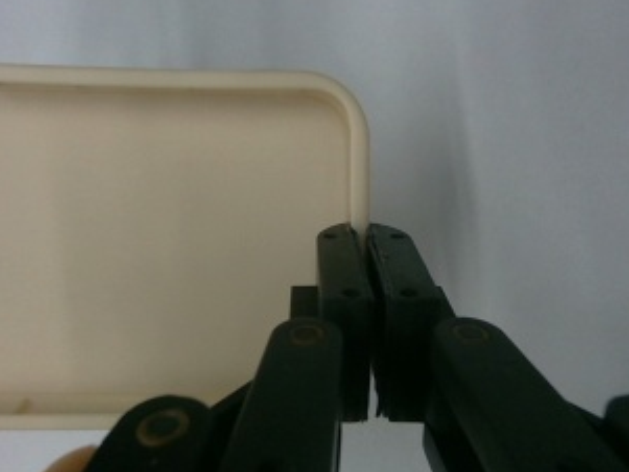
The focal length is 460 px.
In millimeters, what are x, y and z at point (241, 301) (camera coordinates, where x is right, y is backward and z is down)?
(-17, -108, 16)

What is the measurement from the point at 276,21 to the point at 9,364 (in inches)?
5.74

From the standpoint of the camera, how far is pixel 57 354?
0.376ft

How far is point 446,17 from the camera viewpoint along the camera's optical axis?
148 millimetres

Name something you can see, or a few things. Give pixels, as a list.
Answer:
- thin side wall [360, 168]

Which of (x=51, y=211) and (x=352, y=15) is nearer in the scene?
(x=51, y=211)

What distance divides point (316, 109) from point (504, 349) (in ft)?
0.205

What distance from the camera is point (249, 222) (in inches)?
4.10

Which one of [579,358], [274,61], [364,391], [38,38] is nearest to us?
[364,391]

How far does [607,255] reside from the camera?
5.00 inches

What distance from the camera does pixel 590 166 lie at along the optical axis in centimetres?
12.9

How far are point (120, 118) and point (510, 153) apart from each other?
0.364 feet

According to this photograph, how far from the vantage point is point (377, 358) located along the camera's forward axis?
7.6 centimetres

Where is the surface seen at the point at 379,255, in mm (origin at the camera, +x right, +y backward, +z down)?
(13, -88, 4)

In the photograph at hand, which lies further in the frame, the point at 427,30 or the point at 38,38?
the point at 38,38

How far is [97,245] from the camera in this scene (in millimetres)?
111

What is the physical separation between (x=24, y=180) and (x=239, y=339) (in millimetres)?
63

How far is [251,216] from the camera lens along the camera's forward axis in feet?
0.341
